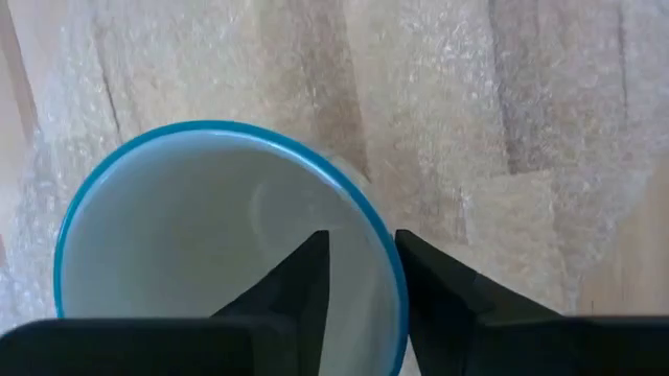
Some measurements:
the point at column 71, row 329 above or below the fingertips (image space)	below
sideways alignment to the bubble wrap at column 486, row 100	65 millimeters right
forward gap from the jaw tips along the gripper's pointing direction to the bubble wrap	77 millimeters
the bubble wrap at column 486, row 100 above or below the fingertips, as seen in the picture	above
